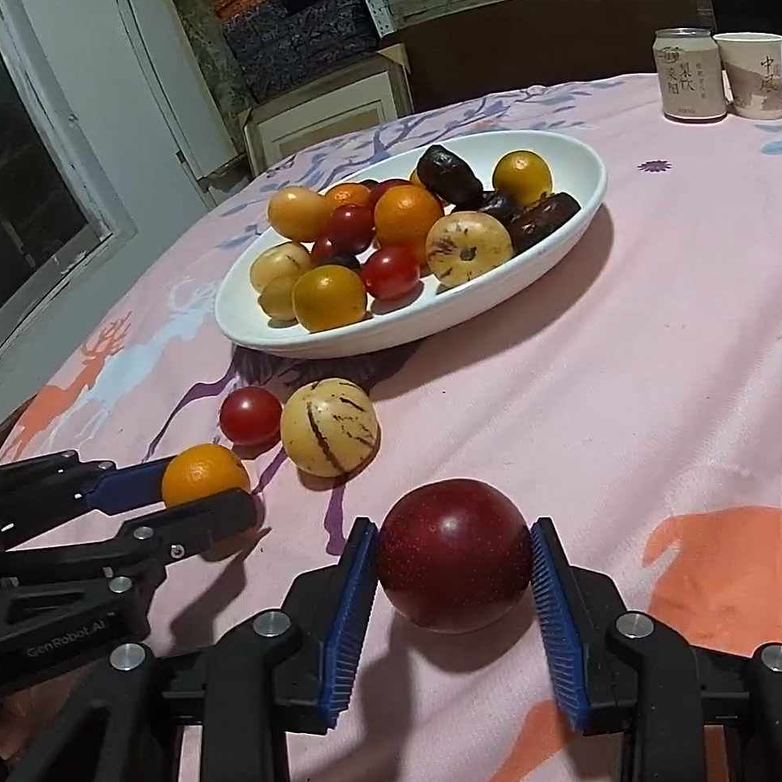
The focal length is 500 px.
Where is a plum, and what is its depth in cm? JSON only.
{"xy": [455, 553], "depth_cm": 10.5}
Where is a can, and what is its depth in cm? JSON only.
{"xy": [690, 74], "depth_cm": 33.2}
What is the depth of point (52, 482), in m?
0.149
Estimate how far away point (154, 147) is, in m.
1.180
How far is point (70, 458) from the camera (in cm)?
17.3
